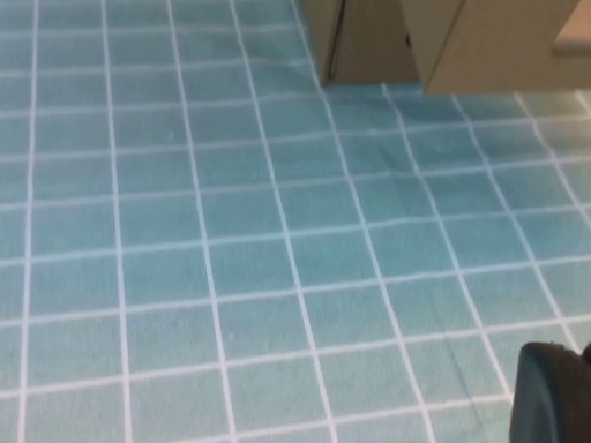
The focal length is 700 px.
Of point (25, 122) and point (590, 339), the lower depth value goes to point (590, 339).
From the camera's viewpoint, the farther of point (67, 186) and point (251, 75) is point (251, 75).
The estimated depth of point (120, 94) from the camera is 45.6 cm.
